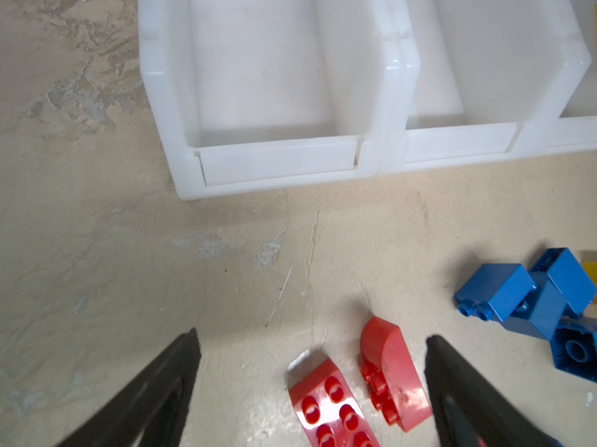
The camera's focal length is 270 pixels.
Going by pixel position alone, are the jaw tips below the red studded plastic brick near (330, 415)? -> No.
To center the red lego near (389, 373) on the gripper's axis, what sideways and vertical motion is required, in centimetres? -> 4.3cm right, then 6.3cm down.
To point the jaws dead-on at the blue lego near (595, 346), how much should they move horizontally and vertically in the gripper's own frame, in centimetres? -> 19.4cm right, then 8.2cm down.
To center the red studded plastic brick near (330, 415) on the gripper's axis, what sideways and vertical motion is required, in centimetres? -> 1.0cm right, then 8.3cm down.
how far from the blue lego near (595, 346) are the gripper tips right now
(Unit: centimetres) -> 21.9cm.
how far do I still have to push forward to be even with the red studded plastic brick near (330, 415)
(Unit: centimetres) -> 2.3cm.
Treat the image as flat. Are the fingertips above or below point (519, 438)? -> Above.
